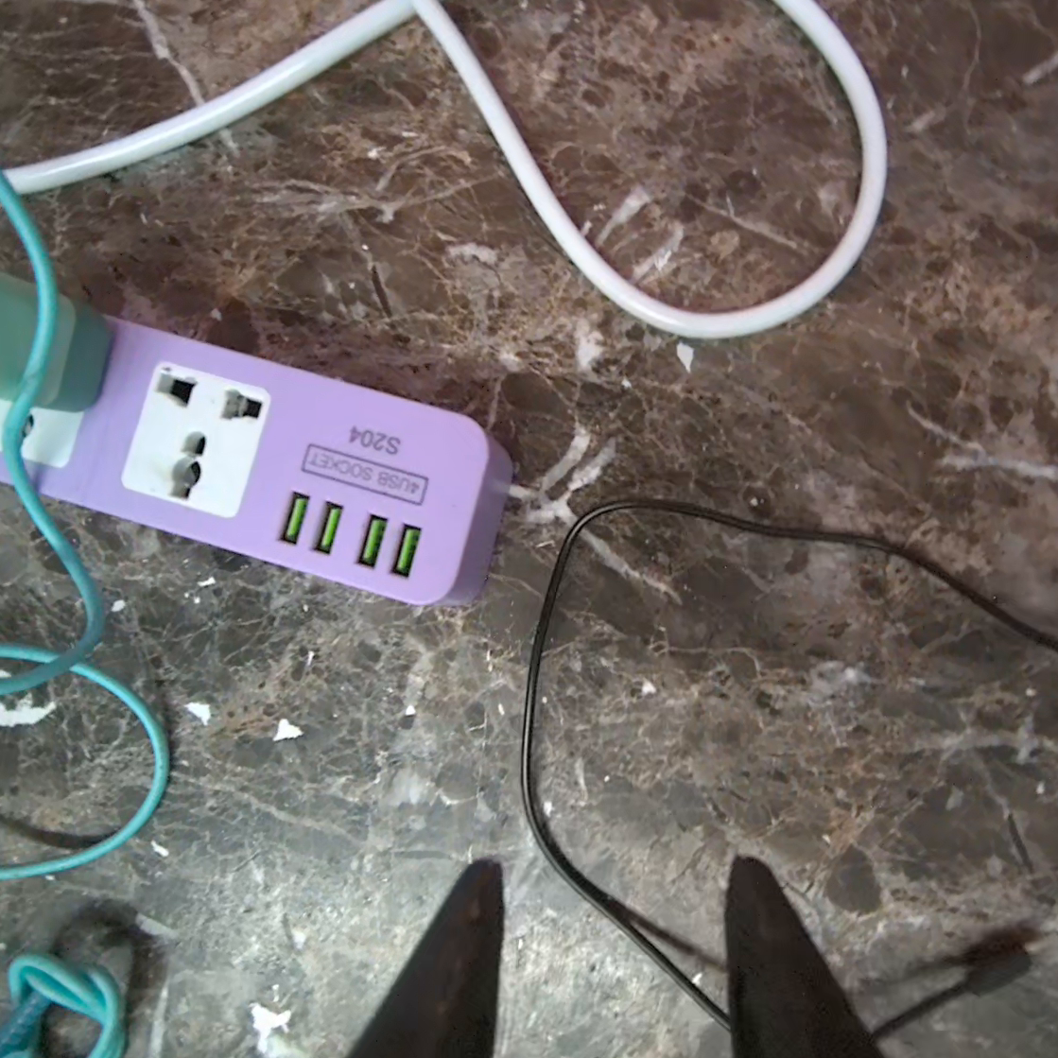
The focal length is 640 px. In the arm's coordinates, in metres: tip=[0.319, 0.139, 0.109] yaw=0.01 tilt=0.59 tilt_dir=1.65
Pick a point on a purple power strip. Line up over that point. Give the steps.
Purple power strip: pixel (355, 463)
Spot straight below the gripper: (625, 749)
Error right in the image: about -0.072 m
Error up in the image: about 0.074 m
Image right, in the arm's axes = (cos(yaw), sin(yaw)) = (cos(0.01), sin(0.01)) = (1.000, 0.010)
Image up, in the arm's axes = (-sin(yaw), cos(yaw)) = (-0.010, 1.000)
Move = error right * image right + error up * image up = -0.072 * (1.000, 0.010) + 0.074 * (-0.010, 1.000) = (-0.073, 0.073) m
Goal = tip + move = (0.319, 0.139) + (-0.073, 0.073) = (0.246, 0.212) m
Distance to move = sqrt((-0.073)^2 + 0.073^2) = 0.103 m
Lined up before moving (within 0.02 m)? 0.103 >= 0.02, so no
